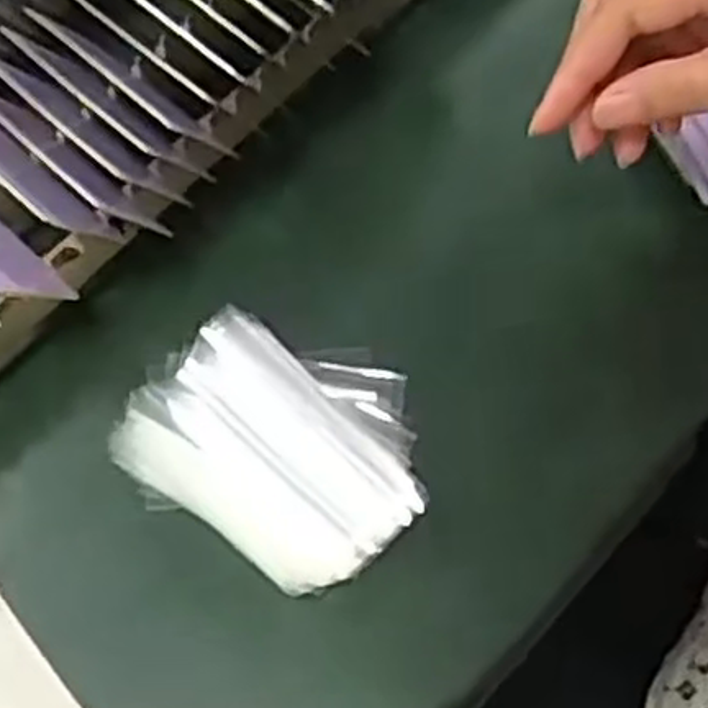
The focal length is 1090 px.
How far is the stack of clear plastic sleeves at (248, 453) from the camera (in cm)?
40.8
